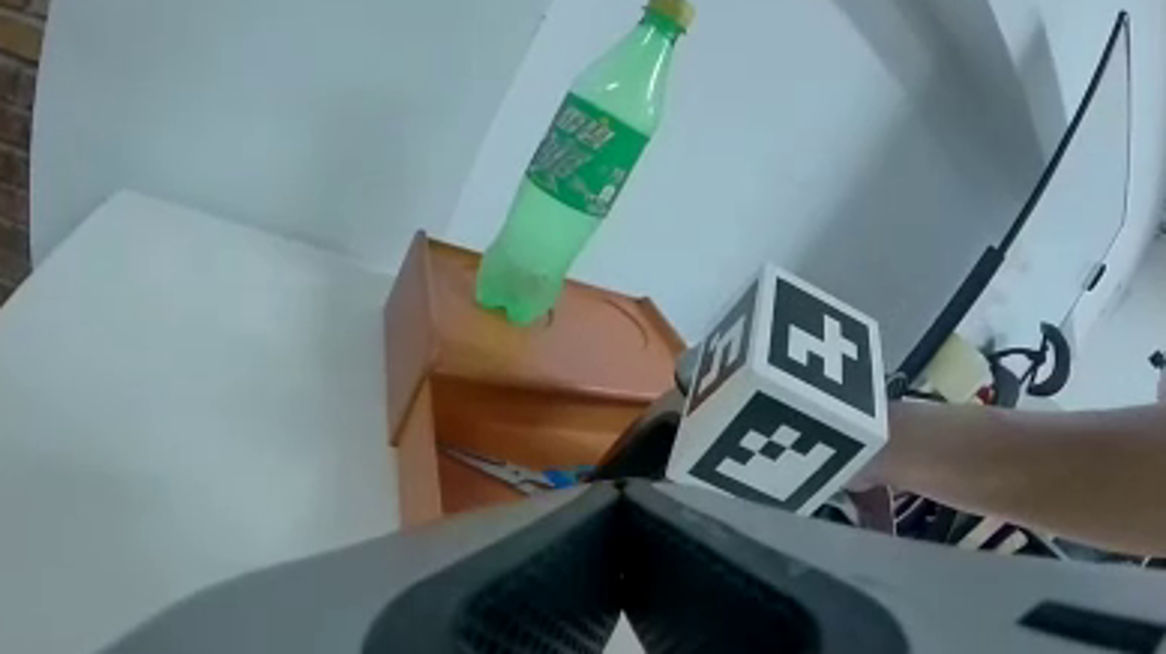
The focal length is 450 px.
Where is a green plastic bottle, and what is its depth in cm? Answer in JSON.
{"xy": [606, 121], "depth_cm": 25.8}
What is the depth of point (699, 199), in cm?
74.4
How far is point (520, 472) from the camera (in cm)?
27.5
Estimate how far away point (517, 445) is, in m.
0.297
